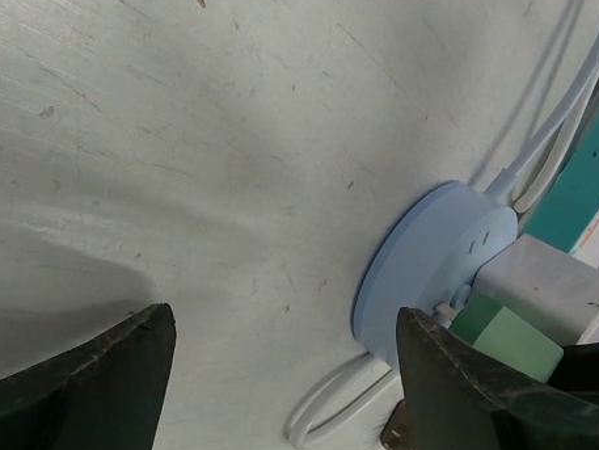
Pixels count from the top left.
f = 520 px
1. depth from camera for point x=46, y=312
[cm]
13.0
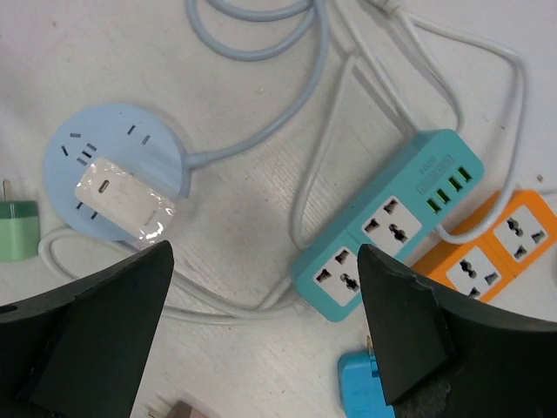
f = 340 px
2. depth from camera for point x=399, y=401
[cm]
10.2
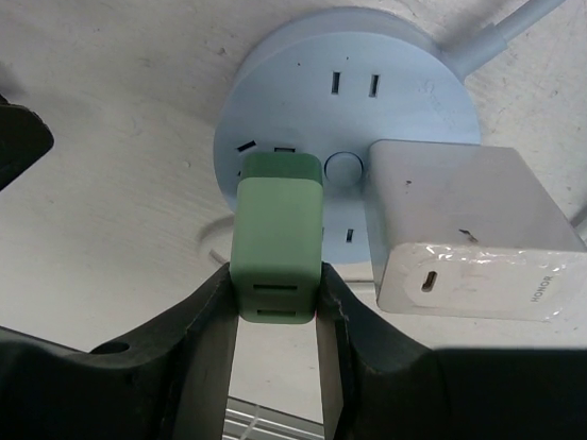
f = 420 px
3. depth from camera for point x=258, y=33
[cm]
15.6
